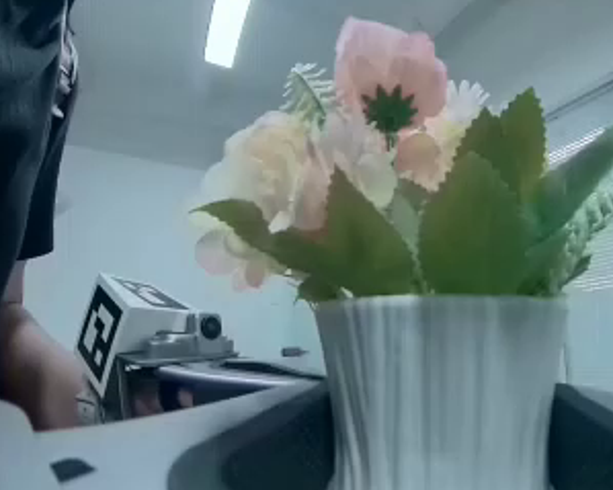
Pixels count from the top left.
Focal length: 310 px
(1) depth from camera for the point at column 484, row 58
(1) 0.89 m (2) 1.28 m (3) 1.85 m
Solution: 3
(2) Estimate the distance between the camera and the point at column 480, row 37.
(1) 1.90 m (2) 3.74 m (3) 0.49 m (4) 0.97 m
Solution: 1
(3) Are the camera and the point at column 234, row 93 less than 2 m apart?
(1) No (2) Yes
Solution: 1
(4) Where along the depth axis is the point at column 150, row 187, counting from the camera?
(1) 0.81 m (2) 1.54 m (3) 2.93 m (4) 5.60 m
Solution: 3
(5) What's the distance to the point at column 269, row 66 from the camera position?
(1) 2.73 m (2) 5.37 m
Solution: 1
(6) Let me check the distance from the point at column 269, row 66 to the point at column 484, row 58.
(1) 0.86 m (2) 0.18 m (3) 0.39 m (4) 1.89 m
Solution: 4
